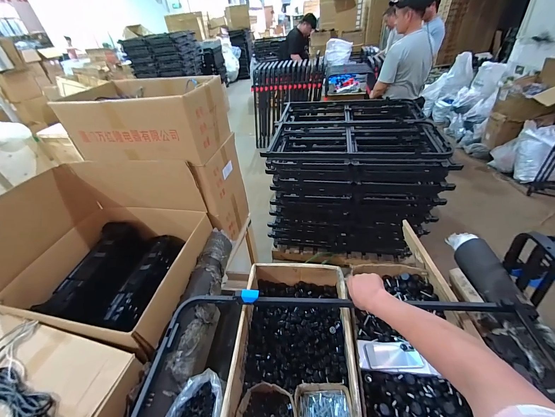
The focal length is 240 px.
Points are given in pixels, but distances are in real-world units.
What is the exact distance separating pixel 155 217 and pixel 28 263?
1.591ft

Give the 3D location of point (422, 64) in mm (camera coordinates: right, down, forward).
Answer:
(1186, -1175, 2007)

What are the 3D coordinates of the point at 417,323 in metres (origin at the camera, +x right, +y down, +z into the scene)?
(0.271, 0.222, 0.474)

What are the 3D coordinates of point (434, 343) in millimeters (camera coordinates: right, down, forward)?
(273, 235, 426)

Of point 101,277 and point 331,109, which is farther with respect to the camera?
point 331,109

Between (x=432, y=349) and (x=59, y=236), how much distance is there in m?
1.370

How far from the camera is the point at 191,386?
672 millimetres

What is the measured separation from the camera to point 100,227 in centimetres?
118.8

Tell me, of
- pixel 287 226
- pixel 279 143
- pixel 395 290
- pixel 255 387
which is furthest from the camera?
pixel 287 226

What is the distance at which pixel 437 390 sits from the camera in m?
0.685

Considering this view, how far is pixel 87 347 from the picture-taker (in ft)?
2.293

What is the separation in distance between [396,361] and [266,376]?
1.322ft

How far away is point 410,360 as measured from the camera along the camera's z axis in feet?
2.440

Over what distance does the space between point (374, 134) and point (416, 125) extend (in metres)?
0.274

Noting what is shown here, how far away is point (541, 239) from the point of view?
698mm

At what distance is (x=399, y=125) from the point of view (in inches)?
65.69

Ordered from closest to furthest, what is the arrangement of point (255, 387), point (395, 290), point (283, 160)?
1. point (255, 387)
2. point (395, 290)
3. point (283, 160)

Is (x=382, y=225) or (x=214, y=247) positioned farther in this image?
(x=382, y=225)

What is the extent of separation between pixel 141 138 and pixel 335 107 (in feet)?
5.476

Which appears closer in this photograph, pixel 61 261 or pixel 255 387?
pixel 255 387

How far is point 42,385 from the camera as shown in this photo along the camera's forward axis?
646 mm

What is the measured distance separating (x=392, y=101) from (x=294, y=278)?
1.798m

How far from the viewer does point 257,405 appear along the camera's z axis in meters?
0.727
